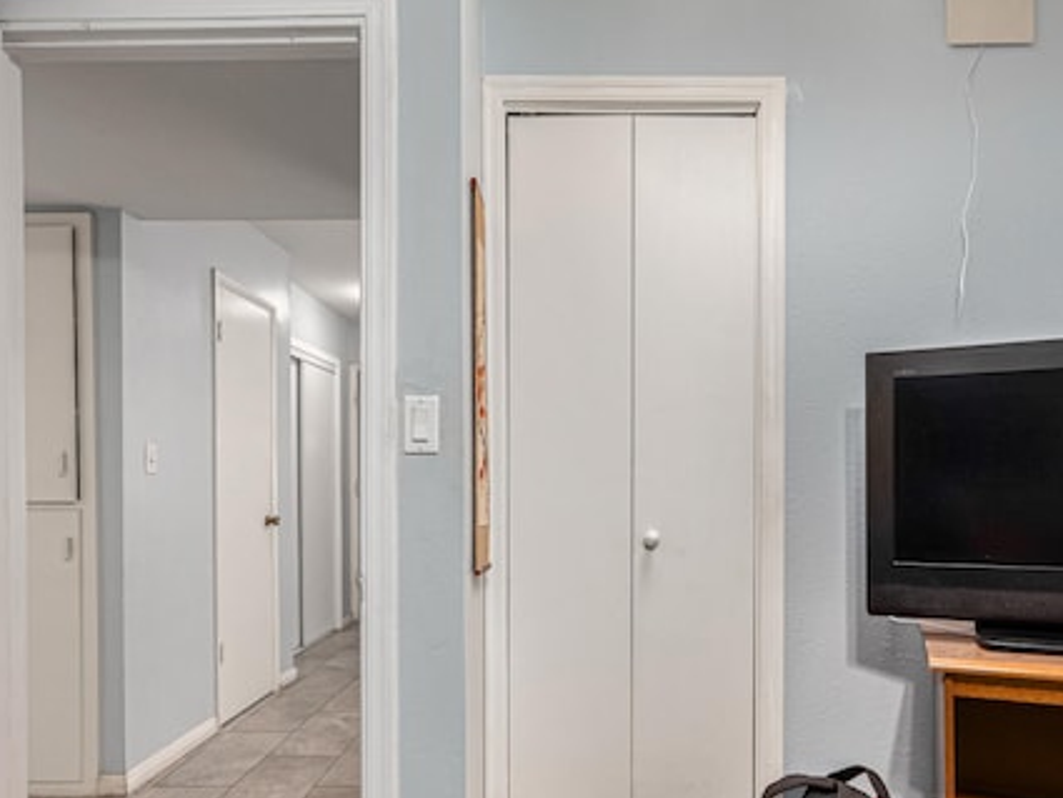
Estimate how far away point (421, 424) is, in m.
1.56
